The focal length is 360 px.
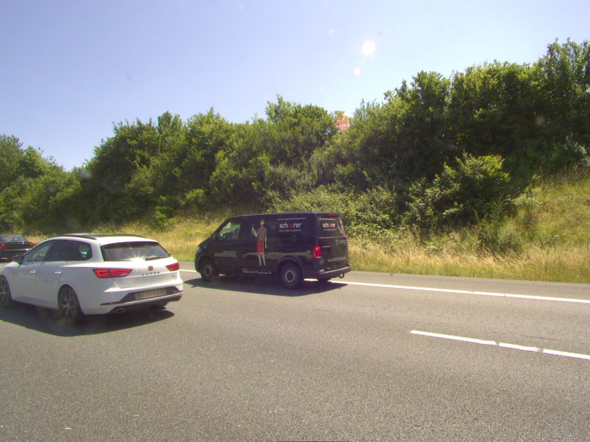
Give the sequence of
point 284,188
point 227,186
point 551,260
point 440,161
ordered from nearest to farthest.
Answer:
point 551,260
point 440,161
point 284,188
point 227,186

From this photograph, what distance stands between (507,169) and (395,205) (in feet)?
22.2

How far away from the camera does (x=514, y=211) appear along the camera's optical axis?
54.9 feet

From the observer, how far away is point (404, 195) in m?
18.9

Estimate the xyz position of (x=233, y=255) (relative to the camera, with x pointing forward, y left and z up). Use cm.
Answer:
(1021, 172, -92)

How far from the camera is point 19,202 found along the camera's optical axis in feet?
167

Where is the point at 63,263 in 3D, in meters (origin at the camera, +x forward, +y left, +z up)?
(6.23, 3.87, -0.69)

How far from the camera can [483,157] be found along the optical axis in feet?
57.7

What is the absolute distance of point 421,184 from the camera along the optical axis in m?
18.7

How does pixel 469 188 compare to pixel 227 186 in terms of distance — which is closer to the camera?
pixel 469 188

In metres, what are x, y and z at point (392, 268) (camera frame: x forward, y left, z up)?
(13.11, -3.58, -1.68)

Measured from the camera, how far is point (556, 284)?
9.36 metres

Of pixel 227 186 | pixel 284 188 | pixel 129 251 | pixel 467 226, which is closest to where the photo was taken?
pixel 129 251

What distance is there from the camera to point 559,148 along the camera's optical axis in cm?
1843

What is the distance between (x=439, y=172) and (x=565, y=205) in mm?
7199

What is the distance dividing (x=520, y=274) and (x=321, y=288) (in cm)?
640

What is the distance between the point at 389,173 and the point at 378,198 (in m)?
3.28

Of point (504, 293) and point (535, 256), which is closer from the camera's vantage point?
point (504, 293)

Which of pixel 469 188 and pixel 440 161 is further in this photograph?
pixel 440 161

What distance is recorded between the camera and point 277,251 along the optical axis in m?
9.35

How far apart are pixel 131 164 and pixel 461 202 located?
32331 mm

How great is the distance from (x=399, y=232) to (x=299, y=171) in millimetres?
10967

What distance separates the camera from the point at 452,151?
21628 millimetres
